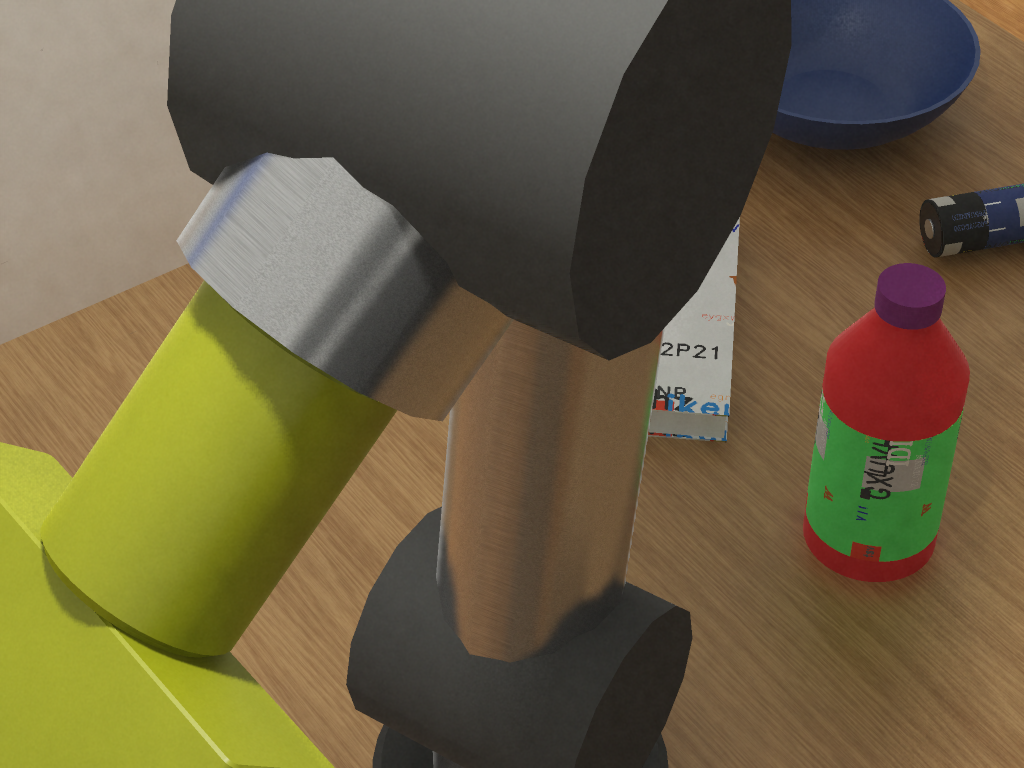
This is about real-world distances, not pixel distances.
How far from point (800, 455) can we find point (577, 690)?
1.058ft

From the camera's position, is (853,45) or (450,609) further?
(853,45)

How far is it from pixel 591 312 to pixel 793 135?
817 mm

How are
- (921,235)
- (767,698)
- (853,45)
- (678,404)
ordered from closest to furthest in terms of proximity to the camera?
1. (767,698)
2. (678,404)
3. (921,235)
4. (853,45)

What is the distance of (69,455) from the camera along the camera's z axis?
1.09 metres

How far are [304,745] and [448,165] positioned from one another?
14.3cm

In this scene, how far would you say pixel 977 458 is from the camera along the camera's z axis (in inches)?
43.07

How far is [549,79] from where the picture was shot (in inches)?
16.71

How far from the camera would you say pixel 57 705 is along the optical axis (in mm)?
487

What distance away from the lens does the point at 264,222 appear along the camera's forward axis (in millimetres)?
461

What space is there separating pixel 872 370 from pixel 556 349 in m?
0.27

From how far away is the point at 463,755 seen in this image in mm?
845

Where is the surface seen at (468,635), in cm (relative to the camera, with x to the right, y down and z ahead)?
(-1.7, 9.7, 82.2)

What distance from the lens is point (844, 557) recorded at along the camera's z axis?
1.03 meters

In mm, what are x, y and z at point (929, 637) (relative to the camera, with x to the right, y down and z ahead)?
(197, 120, 1009)

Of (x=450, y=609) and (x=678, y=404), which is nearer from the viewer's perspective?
(x=450, y=609)

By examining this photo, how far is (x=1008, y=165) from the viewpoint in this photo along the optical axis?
1.27 meters
